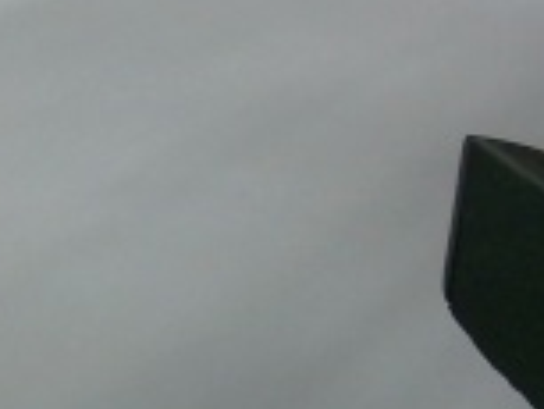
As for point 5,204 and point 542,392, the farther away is point 5,204.
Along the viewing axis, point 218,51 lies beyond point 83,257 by 11.1 centimetres.
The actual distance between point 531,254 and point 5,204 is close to 22.0 centimetres.
